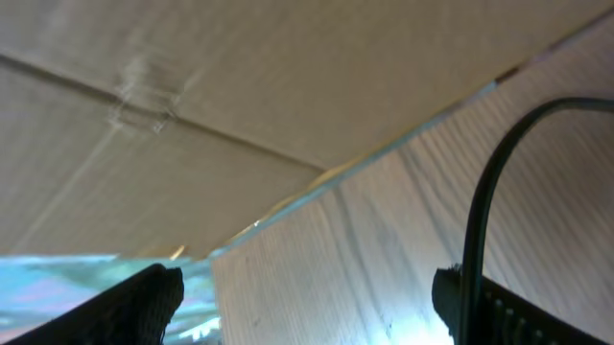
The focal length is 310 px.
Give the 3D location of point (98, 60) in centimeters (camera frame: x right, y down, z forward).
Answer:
(-8.7, -4.6, 12.7)

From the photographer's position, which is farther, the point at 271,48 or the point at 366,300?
the point at 366,300

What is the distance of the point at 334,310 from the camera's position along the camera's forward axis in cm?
26.1

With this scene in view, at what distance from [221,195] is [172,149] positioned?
7.5cm

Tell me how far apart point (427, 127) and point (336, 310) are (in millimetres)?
168

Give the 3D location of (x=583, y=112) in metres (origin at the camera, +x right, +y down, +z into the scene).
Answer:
(0.167, -0.037, 0.188)

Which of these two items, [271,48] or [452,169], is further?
[452,169]

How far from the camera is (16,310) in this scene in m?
0.39

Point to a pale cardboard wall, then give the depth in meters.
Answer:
[193,96], 0.157 meters

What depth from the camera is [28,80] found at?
0.12 meters

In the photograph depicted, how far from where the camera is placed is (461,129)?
0.23 meters

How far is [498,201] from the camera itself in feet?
0.67

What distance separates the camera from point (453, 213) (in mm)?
221

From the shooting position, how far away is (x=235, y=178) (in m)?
0.24

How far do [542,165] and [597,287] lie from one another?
0.07m

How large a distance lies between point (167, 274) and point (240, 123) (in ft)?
0.36

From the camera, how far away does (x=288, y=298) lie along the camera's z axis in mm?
293

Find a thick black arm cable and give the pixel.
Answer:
[485,184]

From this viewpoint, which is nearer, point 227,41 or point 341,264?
point 227,41
